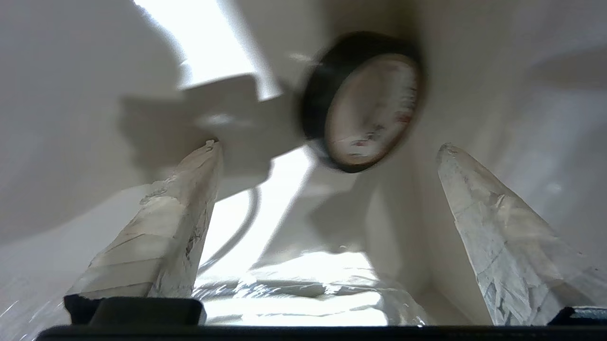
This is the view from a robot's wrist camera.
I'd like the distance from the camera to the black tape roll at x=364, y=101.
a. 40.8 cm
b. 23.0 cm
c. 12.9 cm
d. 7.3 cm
c
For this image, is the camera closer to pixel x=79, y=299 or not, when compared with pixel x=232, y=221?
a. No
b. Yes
b
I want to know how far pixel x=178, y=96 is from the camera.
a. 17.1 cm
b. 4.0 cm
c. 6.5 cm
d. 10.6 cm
d
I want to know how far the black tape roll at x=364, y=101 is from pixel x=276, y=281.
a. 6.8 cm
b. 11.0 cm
b
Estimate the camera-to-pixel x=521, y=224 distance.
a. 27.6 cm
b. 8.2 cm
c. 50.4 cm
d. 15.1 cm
b
